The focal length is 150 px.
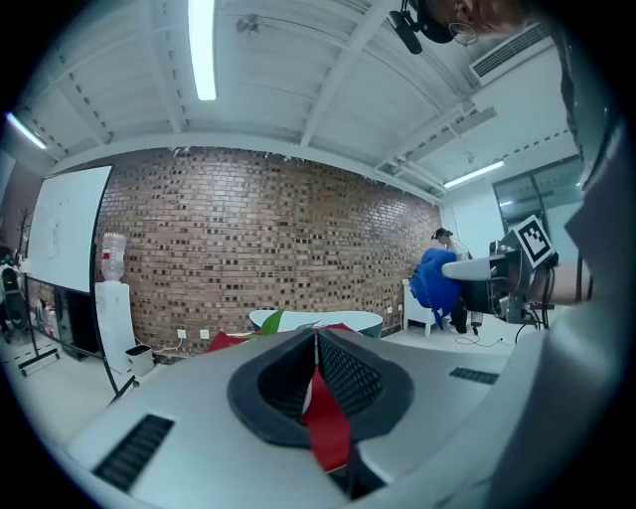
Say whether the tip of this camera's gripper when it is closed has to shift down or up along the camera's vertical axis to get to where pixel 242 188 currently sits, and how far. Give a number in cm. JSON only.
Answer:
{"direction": "up", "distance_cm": 87.6}

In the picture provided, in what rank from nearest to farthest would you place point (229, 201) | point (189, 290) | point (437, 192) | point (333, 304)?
point (189, 290) → point (229, 201) → point (333, 304) → point (437, 192)

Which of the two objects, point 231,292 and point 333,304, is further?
point 333,304

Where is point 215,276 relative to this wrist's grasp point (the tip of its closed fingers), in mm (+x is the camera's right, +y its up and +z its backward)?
(-1181, -221, -1378)

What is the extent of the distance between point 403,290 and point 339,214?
185.7 centimetres

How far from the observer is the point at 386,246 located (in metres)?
2.526

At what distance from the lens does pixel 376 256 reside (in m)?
2.398

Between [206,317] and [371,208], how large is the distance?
286.7 cm

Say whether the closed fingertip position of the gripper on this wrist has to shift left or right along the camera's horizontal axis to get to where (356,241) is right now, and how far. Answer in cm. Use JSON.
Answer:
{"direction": "right", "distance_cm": 55.1}

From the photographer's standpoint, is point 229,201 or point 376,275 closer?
point 229,201

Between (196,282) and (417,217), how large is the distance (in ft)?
13.654

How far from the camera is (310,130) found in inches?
75.67

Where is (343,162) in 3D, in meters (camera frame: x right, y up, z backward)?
(0.417, 1.600, -2.437)

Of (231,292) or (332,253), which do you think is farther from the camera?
(332,253)

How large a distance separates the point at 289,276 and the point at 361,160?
8.943 feet

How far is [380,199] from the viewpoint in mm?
2632

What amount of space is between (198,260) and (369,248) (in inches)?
92.95

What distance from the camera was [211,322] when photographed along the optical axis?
4.597 ft

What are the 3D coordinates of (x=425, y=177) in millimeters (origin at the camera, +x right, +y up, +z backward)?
(2340, 1660, -2736)

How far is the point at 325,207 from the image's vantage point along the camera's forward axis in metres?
2.141

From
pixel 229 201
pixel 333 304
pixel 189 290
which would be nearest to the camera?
pixel 189 290

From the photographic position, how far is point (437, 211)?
11.673 feet

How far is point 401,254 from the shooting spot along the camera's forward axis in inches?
105.10

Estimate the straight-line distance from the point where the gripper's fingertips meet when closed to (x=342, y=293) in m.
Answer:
2.049

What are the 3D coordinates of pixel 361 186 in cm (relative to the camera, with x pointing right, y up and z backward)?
(73.0, 116.8, -249.2)

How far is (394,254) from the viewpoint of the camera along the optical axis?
8.459ft

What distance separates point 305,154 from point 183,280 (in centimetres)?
244.5
